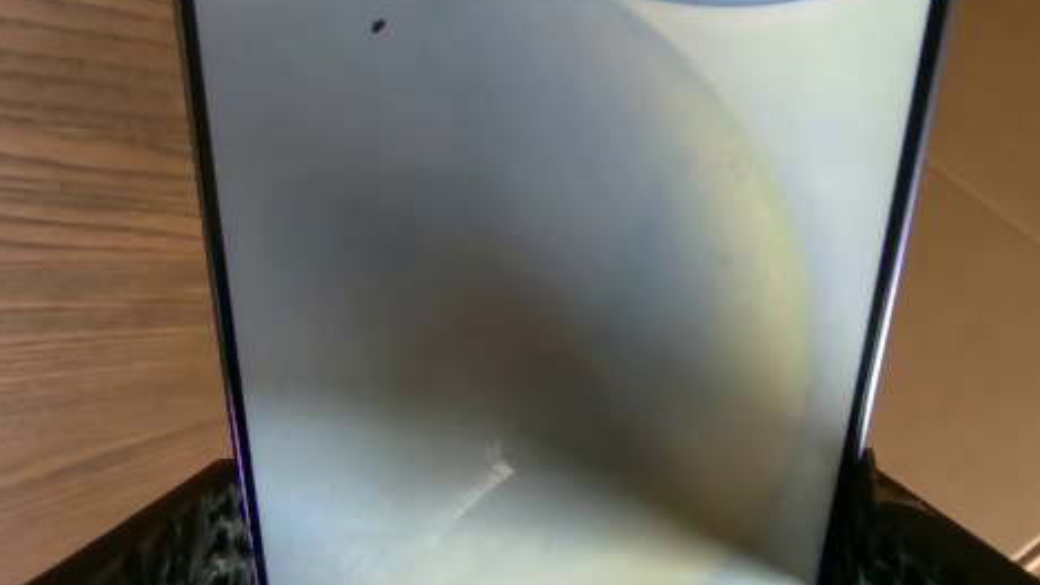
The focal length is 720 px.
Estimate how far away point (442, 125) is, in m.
0.07
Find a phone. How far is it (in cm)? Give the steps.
Location: (564, 56)
Edge pixels: (209, 243), (901, 243)
Size in the image = 901 − 209 = 692 px
Actual size ≈ 7.4 cm
Distance = focal length × actual size ÷ size in the image = 720 × 7.4 ÷ 692 = 7.7 cm
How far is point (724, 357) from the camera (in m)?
0.08
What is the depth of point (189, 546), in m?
0.08
